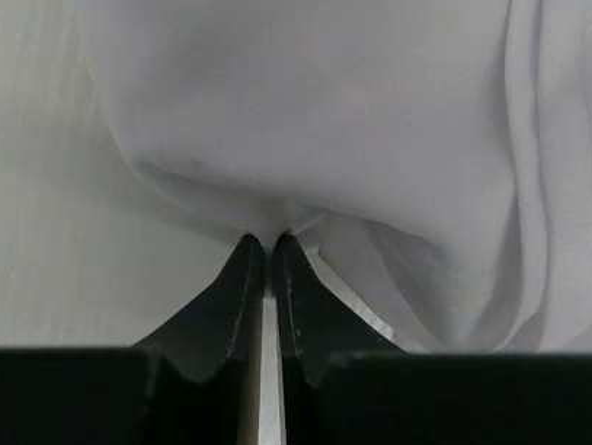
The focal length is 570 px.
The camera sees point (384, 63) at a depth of 0.12 metres.
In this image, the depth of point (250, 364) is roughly 0.07 metres.
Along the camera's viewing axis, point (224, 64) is 0.12 metres out.
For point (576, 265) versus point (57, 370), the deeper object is point (576, 265).
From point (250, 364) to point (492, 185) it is 0.08 metres.
